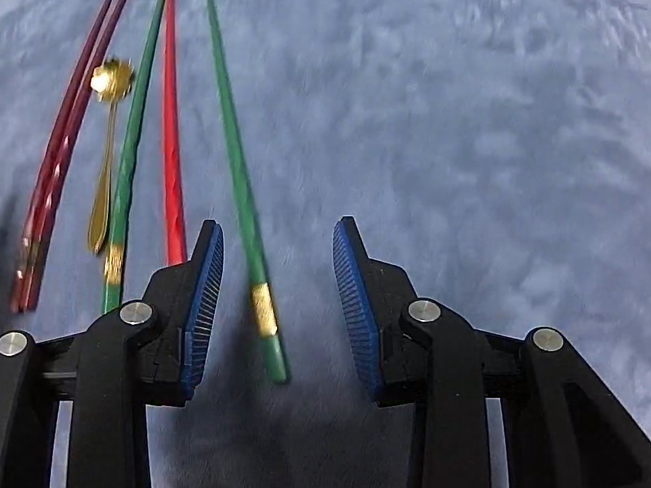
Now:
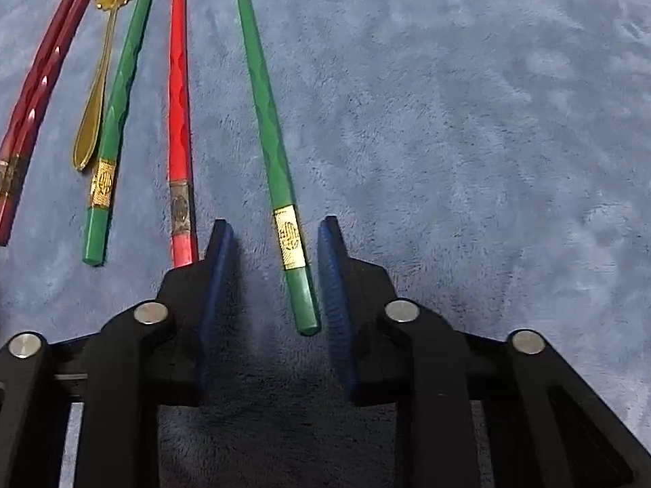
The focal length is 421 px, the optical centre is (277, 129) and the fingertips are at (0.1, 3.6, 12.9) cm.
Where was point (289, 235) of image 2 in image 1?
[263, 307]
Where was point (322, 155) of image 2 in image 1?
[292, 240]
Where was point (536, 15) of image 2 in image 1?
[489, 95]
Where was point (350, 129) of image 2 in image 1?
[315, 217]
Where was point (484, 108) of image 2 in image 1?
[432, 193]
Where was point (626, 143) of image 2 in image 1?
[569, 211]
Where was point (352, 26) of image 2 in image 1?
[320, 119]
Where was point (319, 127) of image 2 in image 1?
[289, 216]
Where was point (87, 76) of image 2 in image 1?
[94, 167]
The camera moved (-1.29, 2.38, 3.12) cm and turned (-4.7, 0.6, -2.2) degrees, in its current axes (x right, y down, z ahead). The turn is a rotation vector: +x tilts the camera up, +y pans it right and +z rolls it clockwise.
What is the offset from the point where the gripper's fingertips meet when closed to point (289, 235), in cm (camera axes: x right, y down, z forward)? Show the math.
In image 1: (263, 307)
Lens distortion: small
Without the rotation = (263, 307) rotated by (4.7, -0.6, 2.2) degrees = (253, 267)
Parallax in x = 253 - 289 = -36 px
Pixels from centre = 253 - 277 = -24 px
Depth = (focal length * move right - pixels from centre * move ahead) / parallax = (421 * (-1.29) - (-24) * 3.12) / (-36) = (-543.09 - (-74.88)) / (-36) = -468.21 / (-36) = 13.0 cm
Right of the camera = (x - centre x) * depth / focal length = (289 - 277) * 13.0 / 421 = 0.4 cm
Down from the camera = (y - centre y) * depth / focal length = (235 - 129) * 13.0 / 421 = 3.3 cm
From the fingertips = (right, down, depth) - fingertips = (0.4, 3.3, 13.0) - (0.1, 3.6, 12.9) = (0.3, -0.3, 0.1) cm
If I closed now, would that point be between the fingertips? yes
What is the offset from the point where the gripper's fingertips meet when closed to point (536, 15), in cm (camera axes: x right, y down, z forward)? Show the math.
In image 1: (489, 95)
Lens distortion: too large to triangulate
Depth ≈ 16.4 cm
Right of the camera ≈ 12.1 cm
Down from the camera ≈ -5.3 cm
From the fingertips = (right, down, depth) - fingertips = (12.1, -5.3, 16.4) - (0.1, 3.6, 12.9) = (12.0, -8.9, 3.5) cm
If I closed now, would that point be between the fingertips? no
